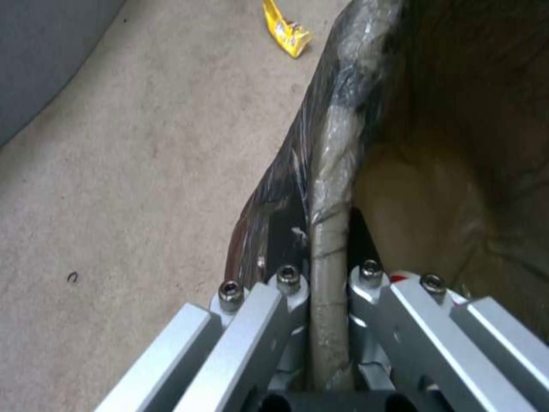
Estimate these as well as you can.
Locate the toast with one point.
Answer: I don't see any toast in this image.
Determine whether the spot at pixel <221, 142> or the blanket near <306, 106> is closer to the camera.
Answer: I can't tell, because I don't see any blanket.
